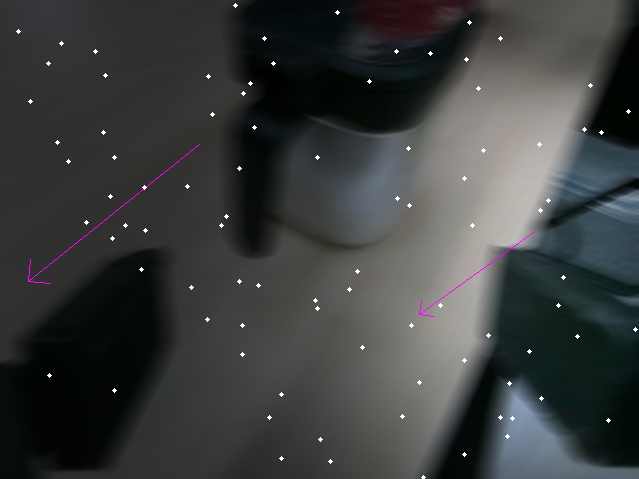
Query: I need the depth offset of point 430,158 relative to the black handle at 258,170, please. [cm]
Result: approximately 9.8 centimeters
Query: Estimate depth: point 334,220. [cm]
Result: approximately 18.8 centimeters
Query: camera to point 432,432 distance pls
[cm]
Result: approximately 15.3 centimeters
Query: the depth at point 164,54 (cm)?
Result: approximately 29.0 centimeters
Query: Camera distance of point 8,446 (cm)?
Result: approximately 4.9 centimeters
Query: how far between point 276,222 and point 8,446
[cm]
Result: approximately 16.1 centimeters
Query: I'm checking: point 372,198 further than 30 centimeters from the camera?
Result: no
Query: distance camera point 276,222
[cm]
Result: approximately 20.6 centimeters
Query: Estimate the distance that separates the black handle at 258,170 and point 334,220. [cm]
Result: approximately 5.4 centimeters
